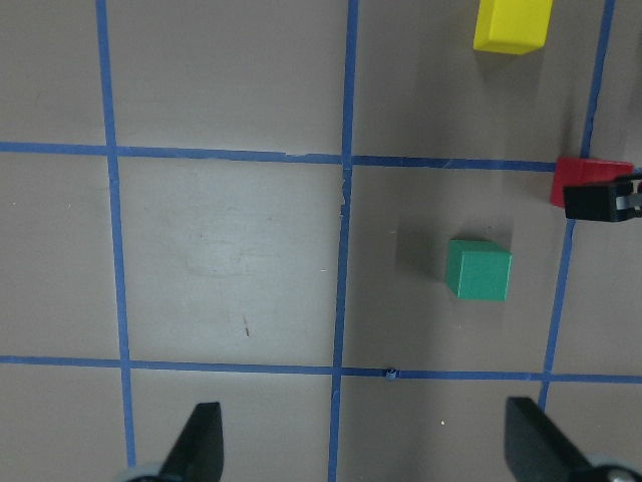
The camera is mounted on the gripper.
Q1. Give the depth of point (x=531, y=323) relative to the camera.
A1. It's about 20.3 inches away.

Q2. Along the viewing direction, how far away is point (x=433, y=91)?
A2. Depth: 18.0 inches.

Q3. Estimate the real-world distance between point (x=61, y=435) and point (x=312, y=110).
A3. ~18.6 inches

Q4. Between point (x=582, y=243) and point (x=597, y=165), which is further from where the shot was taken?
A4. Point (x=582, y=243) lies farther out.

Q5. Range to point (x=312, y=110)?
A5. 18.2 inches from the camera.

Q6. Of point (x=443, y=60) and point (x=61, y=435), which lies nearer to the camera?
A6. It's point (x=443, y=60).

